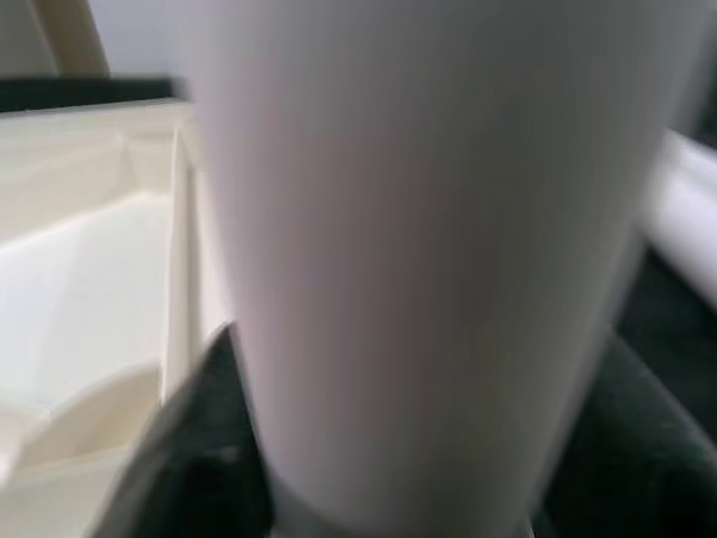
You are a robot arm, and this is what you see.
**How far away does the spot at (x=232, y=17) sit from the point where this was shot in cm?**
about 4.7 centimetres

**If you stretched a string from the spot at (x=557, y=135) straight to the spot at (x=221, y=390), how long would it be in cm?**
about 4.9 centimetres

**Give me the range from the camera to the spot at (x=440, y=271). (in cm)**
about 5.2 centimetres

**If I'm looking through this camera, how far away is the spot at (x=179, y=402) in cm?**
about 6.1 centimetres

